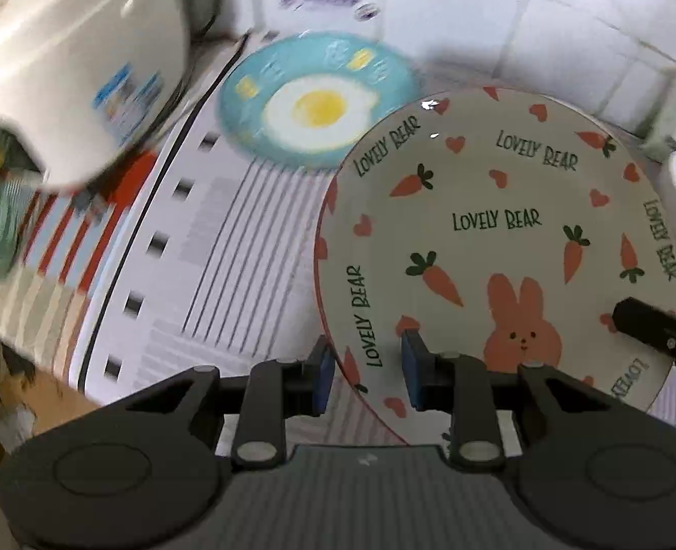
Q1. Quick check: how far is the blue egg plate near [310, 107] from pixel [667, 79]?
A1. 45.5 cm

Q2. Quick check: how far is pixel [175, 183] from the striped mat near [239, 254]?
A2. 9.9 cm

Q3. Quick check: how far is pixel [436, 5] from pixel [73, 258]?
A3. 44.9 cm

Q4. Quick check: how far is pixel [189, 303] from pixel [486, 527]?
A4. 26.4 cm

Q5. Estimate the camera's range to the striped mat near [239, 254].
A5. 28.5 cm

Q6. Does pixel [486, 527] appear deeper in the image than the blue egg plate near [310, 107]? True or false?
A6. False

